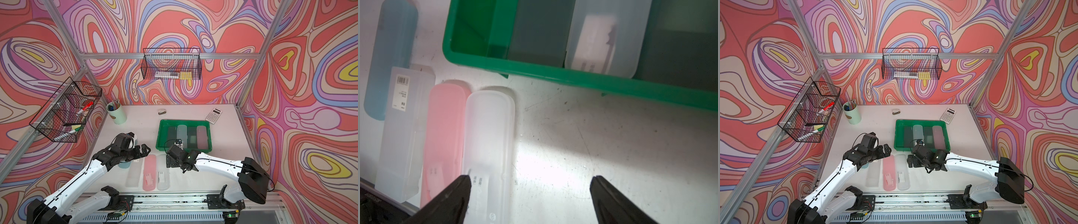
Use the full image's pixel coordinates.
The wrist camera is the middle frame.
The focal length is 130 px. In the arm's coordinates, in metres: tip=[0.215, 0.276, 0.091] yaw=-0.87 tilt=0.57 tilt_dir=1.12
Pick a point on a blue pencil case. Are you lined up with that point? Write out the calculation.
Blue pencil case: pixel (391, 58)
Spot straight below the gripper: (550, 154)
Error right in the image ≈ -0.288 m
Error up in the image ≈ 0.147 m
Image right, in the arm's axes = (cos(yaw), sin(yaw)) = (cos(-0.87), sin(-0.87)) = (0.645, -0.764)
Image up, in the arm's axes = (-sin(yaw), cos(yaw)) = (0.764, 0.645)
Move = error right × image right + error up × image up = -0.288 × (0.645, -0.764) + 0.147 × (0.764, 0.645) = (-0.073, 0.315) m
Goal = tip + move = (0.215, 0.276) + (-0.073, 0.315) = (0.142, 0.591) m
Distance to move = √((-0.073)² + 0.315²) = 0.323 m
Lined up (within 0.02 m)? 0.323 ≥ 0.02, so no
